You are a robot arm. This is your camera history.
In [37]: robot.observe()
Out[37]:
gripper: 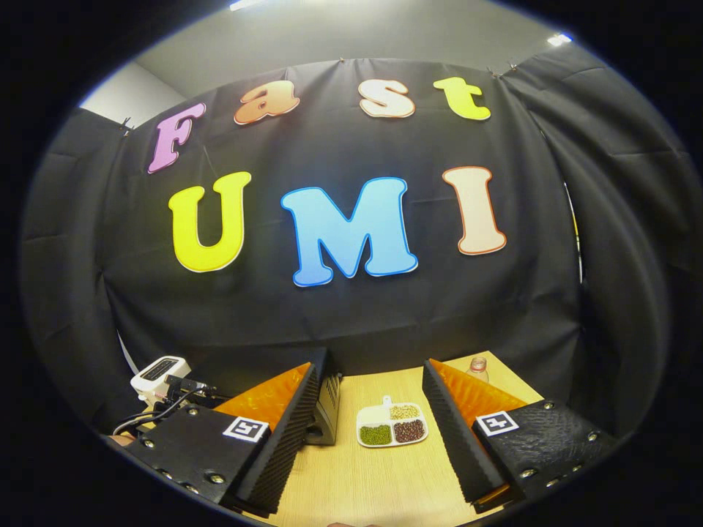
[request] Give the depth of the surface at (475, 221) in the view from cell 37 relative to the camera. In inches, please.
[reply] From where the picture was taken, the surface at (475, 221) in the view from cell 37 is about 24.0in away.
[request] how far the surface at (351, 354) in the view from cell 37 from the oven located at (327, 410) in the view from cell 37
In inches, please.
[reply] As the crow flies, the surface at (351, 354) in the view from cell 37 to the oven located at (327, 410) in the view from cell 37 is 10.9in.
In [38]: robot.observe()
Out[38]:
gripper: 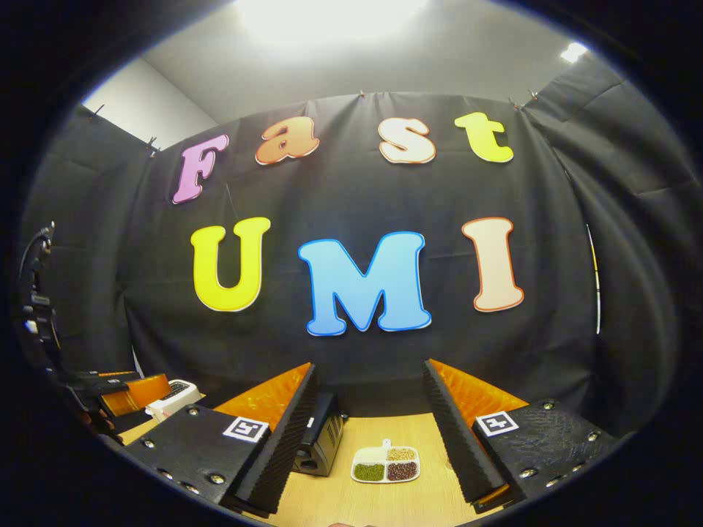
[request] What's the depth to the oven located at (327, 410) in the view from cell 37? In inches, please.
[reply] Relative to the camera, the oven located at (327, 410) in the view from cell 37 sits at a depth of 14.9in.
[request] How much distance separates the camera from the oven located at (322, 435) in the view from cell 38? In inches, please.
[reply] The oven located at (322, 435) in the view from cell 38 sits 14.0in from the camera.
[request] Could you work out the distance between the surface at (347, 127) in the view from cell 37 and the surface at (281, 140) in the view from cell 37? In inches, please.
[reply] In the real scene, the surface at (347, 127) in the view from cell 37 and the surface at (281, 140) in the view from cell 37 are separated by 7.7in, point to point.
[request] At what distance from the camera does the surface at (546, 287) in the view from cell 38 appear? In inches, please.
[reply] The surface at (546, 287) in the view from cell 38 is at a depth of 21.5in.
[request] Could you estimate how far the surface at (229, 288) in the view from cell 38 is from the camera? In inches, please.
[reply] The distance from the camera to the surface at (229, 288) in the view from cell 38 is 25.3in.
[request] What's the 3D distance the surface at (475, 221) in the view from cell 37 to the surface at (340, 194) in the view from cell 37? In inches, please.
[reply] From the surface at (475, 221) in the view from cell 37 to the surface at (340, 194) in the view from cell 37 it is 15.6in.
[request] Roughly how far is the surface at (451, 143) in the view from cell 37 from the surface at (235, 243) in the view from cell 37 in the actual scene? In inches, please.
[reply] The distance from the surface at (451, 143) in the view from cell 37 to the surface at (235, 243) in the view from cell 37 is 28.5in.
